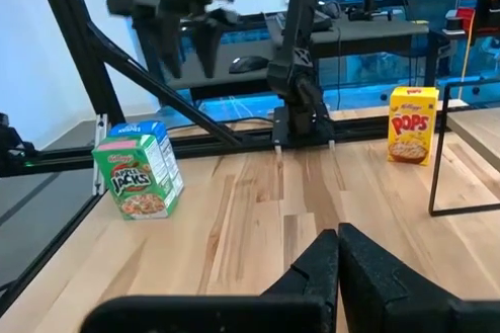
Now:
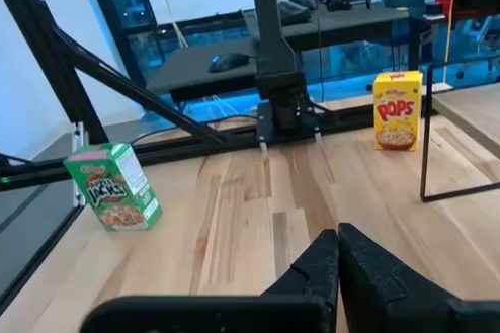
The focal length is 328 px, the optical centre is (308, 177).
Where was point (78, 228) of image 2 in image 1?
[96, 215]
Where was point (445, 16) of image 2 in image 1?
[465, 32]
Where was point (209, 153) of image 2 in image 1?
[224, 152]
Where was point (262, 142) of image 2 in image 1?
[277, 145]
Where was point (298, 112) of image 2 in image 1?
[313, 119]
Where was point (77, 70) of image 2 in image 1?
[105, 63]
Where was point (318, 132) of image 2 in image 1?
[332, 139]
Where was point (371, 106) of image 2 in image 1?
[386, 118]
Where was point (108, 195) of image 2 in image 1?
[132, 184]
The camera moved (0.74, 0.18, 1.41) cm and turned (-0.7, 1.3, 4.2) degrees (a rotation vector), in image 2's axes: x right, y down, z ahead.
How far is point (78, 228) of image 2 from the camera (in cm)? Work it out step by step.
Match in image 1: (96, 215)
Lens distortion: small
With the camera's turn undone = (96, 215) rotated by (0.7, -1.3, -4.2) degrees = (89, 227)
Disparity in x = 89 − 78 = 11 px
Pixels from centre = 89 − 308 = -219 px
Depth = (focal length × move right − pixels from centre × move ahead) / disparity = (328 × 0.74 − (-219) × 1.41) / 11 = (242.72 − (-308.79)) / 11 = 551.51 / 11 = 50.1 cm
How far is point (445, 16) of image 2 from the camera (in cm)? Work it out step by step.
Match in image 1: (465, 32)
Lens distortion: small
With the camera's turn undone = (465, 32) rotated by (0.7, -1.3, -4.2) degrees = (446, 18)
Disparity in y = 18 − 16 = 2 px, too small to triangulate
Depth by eye ≈ 207.6 cm
